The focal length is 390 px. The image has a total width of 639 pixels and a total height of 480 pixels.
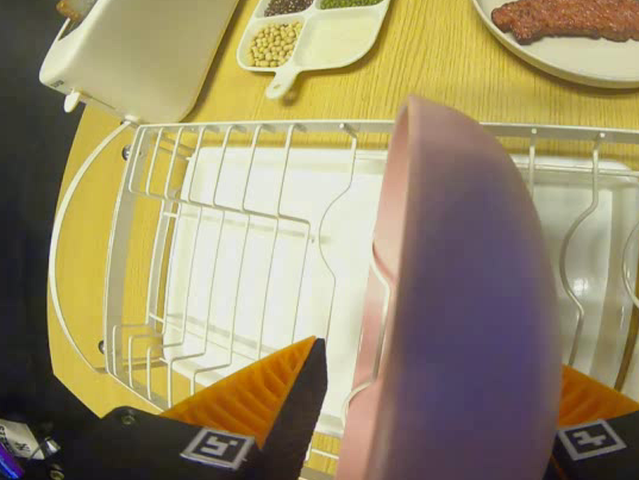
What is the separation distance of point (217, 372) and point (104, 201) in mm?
306

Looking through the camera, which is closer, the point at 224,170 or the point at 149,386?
the point at 149,386

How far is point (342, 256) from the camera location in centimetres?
28.3

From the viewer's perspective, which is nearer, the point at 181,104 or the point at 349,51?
the point at 349,51

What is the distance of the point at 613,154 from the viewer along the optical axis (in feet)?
0.640

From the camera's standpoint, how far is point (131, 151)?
0.968 feet

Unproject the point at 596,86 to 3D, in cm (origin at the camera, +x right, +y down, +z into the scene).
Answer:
(18.2, -11.5, 19.2)

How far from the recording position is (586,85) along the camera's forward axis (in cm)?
20.8

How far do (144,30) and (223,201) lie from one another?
0.675 feet

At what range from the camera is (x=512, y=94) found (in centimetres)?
23.6

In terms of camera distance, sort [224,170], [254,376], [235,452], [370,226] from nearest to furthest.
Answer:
[235,452] < [254,376] < [370,226] < [224,170]

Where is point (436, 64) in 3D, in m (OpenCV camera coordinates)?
(0.088, -0.158, 0.268)

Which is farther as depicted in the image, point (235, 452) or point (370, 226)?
point (370, 226)

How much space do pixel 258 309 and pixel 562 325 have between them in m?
0.225

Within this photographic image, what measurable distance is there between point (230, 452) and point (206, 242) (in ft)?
0.967

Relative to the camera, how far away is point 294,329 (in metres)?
0.293

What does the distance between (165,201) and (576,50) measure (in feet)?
1.347

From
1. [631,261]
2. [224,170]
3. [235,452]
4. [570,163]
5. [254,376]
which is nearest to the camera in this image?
[235,452]

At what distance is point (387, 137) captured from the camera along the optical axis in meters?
0.271

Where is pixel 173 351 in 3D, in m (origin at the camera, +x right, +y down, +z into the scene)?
(-0.150, 0.131, 0.360)

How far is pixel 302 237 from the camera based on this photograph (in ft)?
0.994

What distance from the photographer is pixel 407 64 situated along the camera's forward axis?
0.280 m

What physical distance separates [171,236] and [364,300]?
22.3 centimetres
